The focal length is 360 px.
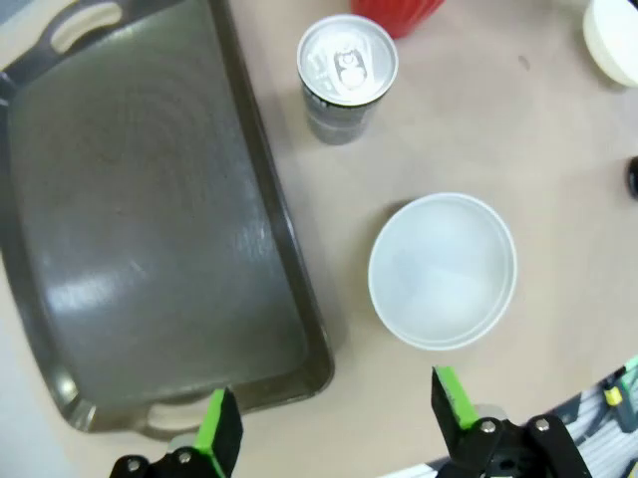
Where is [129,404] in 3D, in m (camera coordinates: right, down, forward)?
(-0.166, 0.144, 0.279)

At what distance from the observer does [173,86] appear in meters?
0.259

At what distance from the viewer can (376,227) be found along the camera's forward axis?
293mm

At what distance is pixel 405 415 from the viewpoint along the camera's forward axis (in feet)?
1.040

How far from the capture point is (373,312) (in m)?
0.300

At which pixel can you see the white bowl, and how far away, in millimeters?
[444, 270], 265 millimeters

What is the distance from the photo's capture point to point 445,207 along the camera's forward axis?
26.0 cm

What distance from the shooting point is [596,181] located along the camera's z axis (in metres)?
0.318

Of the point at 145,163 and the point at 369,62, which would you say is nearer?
the point at 369,62

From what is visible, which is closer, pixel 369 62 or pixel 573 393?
pixel 369 62

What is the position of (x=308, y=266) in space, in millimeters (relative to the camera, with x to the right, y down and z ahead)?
(-2, 16, 289)

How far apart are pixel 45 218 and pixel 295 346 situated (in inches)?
9.61

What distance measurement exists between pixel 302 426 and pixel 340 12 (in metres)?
0.374

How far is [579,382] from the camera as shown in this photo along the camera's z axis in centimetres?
31.9

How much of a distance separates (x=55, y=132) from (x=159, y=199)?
0.122 metres

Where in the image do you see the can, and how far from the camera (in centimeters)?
(348,75), 16.1 centimeters

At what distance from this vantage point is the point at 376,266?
0.840ft

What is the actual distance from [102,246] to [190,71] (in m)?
0.160
